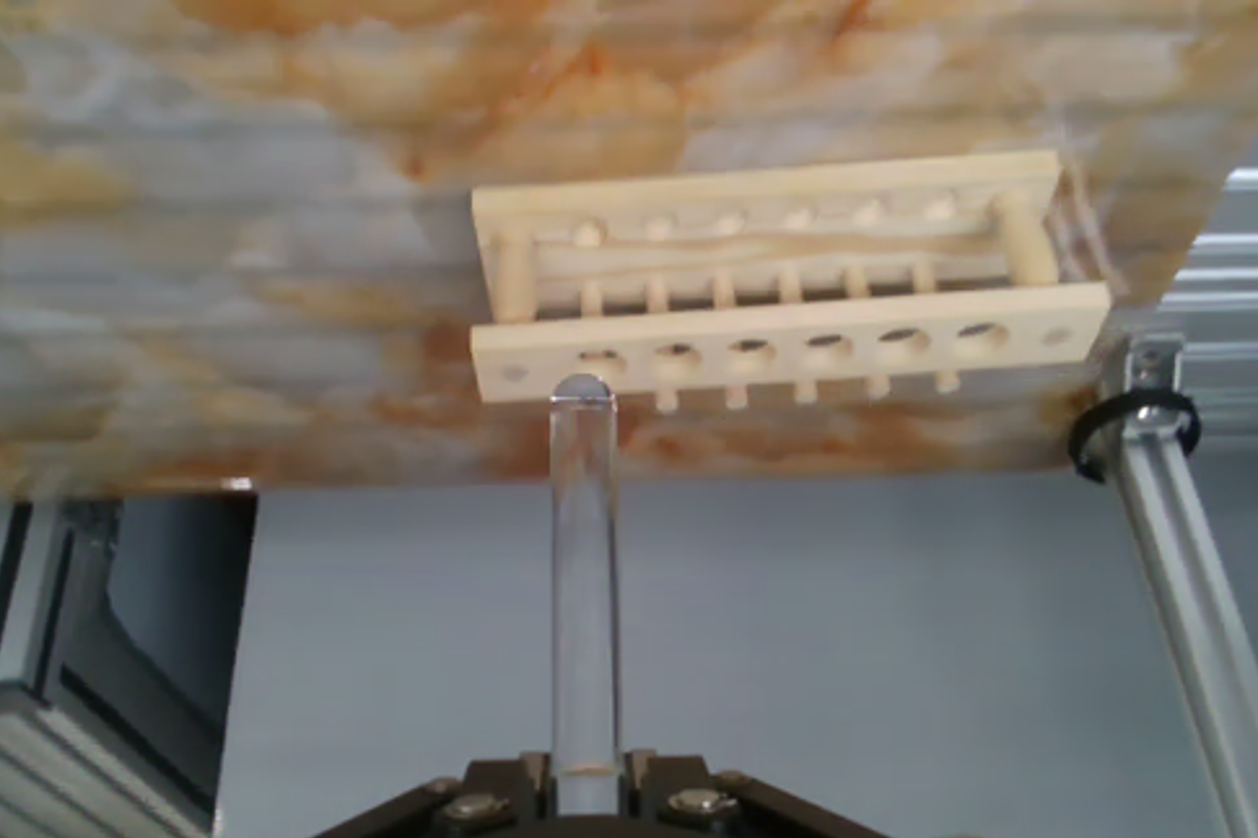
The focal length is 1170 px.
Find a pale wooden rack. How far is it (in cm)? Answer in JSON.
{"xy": [696, 281], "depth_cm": 51.0}
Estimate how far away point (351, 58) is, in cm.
42.0
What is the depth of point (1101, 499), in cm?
82.7
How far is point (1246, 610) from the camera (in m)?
0.799
